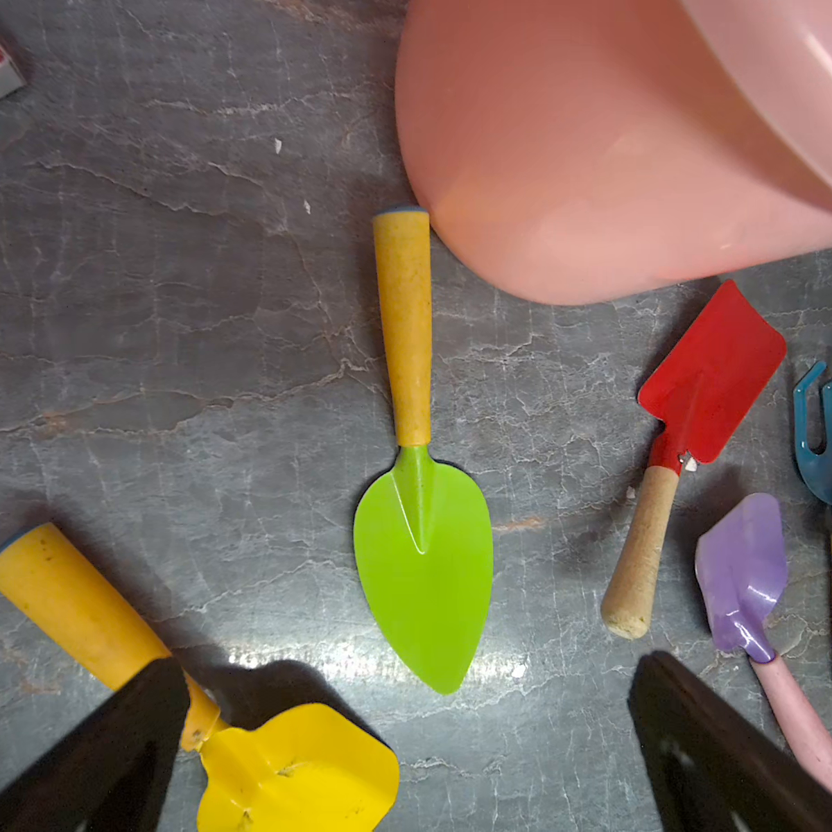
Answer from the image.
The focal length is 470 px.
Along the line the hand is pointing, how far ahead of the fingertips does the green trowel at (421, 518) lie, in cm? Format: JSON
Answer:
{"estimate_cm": 12.6}
